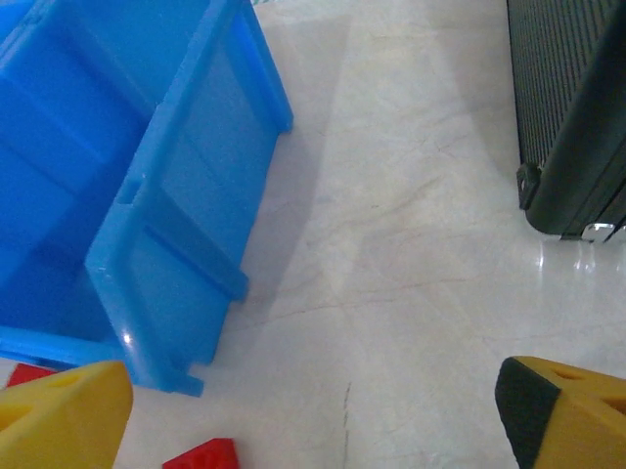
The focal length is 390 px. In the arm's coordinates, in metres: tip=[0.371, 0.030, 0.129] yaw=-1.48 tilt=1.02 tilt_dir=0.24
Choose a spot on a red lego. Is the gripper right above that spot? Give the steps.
Red lego: pixel (216, 453)
Going straight down, the gripper lands at: (369, 423)
Gap right in the image ≈ -0.074 m
Gap up in the image ≈ -0.013 m
Image right, in the arm's axes = (cos(yaw), sin(yaw)) = (cos(-1.48), sin(-1.48)) = (0.091, -0.996)
Image up, in the arm's axes = (-sin(yaw), cos(yaw)) = (0.996, 0.091)
Move = gap right × image right + gap up × image up = -0.074 × (0.091, -0.996) + (-0.013) × (0.996, 0.091) = (-0.020, 0.073) m
Goal = tip + move = (0.371, 0.030) + (-0.020, 0.073) = (0.351, 0.103) m
Distance to move = √((-0.020)² + 0.073²) = 0.076 m
Lined up (within 0.02 m)? 0.076 ≥ 0.02, so no
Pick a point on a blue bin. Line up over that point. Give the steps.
Blue bin: pixel (183, 150)
Going straight down, the gripper lands at: (369, 423)
Gap right in the image ≈ -0.066 m
Gap up in the image ≈ 0.106 m
Image right, in the arm's axes = (cos(yaw), sin(yaw)) = (cos(-1.48), sin(-1.48)) = (0.091, -0.996)
Image up, in the arm's axes = (-sin(yaw), cos(yaw)) = (0.996, 0.091)
Move = gap right × image right + gap up × image up = -0.066 × (0.091, -0.996) + 0.106 × (0.996, 0.091) = (0.100, 0.075) m
Goal = tip + move = (0.371, 0.030) + (0.100, 0.075) = (0.471, 0.105) m
Distance to move = √(0.100² + 0.075²) = 0.125 m
Lined up to begin with (within 0.02 m)? 0.125 ≥ 0.02, so no
